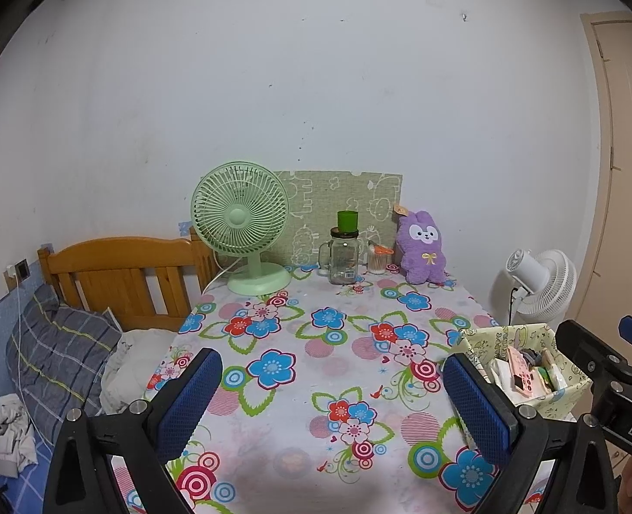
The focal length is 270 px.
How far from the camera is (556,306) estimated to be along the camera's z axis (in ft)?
1.893

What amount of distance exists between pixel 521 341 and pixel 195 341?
60.0 cm

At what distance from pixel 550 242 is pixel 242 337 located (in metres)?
1.209

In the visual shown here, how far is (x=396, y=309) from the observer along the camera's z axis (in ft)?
1.892

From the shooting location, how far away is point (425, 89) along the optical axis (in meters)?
0.636

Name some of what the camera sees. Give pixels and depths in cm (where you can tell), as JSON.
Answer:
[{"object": "green desk fan", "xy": [242, 227], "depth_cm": 54.2}, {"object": "purple plush bunny", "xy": [420, 248], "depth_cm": 69.0}, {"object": "yellow cartoon-print storage box", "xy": [571, 388]}]

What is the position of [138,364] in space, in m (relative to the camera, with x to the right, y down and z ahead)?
(-0.425, 0.241, 0.490)

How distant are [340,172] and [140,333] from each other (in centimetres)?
73.9

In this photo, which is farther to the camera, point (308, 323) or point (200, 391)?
point (308, 323)

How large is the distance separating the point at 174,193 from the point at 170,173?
0.065m

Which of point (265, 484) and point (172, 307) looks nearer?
point (265, 484)

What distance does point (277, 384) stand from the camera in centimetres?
38.1

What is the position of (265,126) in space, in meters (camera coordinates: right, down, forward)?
(-0.143, -0.367, 0.676)

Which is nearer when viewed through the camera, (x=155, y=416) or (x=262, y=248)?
(x=155, y=416)

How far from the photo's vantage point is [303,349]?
46.1cm

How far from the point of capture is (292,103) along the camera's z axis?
2.150 feet

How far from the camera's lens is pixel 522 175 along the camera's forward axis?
2.368ft

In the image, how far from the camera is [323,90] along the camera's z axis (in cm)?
64.2
